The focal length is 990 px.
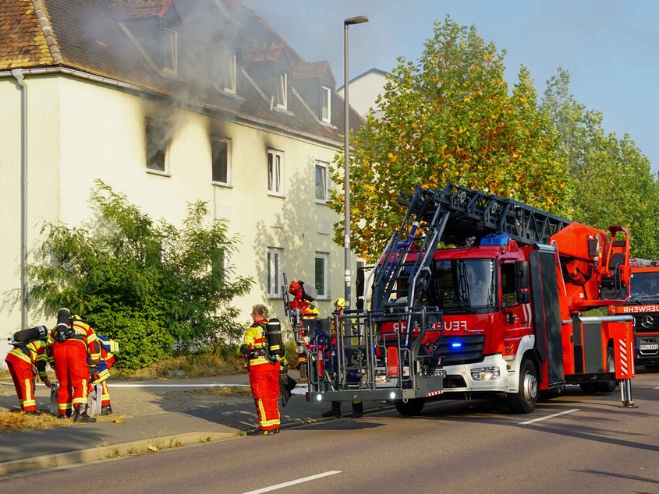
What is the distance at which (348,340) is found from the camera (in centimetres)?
1319

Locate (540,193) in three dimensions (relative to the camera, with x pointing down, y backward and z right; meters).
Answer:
(-1.44, -26.64, 5.72)

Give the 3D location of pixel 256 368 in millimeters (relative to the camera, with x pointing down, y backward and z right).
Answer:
(1603, -13047, -969)

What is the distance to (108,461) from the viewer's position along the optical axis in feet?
36.3

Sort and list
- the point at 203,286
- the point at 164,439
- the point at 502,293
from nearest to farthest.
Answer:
1. the point at 164,439
2. the point at 502,293
3. the point at 203,286

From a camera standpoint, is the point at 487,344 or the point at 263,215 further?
the point at 263,215

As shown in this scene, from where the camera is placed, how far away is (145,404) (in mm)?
16165

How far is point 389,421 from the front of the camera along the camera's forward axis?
14.8 m

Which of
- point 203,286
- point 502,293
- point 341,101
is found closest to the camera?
point 502,293

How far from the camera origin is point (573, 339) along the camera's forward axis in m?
16.5

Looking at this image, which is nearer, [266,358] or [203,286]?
[266,358]

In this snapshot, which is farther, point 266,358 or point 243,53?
point 243,53

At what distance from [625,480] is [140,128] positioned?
1830 cm

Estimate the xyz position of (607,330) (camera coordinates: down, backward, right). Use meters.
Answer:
(1.47, -17.31, 4.88)

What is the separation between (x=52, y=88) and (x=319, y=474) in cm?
1566

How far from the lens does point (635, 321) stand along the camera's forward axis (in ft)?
79.7

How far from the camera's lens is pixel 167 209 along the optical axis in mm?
25909

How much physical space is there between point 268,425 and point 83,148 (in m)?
12.1

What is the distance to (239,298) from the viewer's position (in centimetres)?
2582

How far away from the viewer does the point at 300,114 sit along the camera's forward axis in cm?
3335

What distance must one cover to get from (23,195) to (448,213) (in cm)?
1157

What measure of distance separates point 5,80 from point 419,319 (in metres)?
14.2

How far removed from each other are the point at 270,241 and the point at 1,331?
9.77 meters
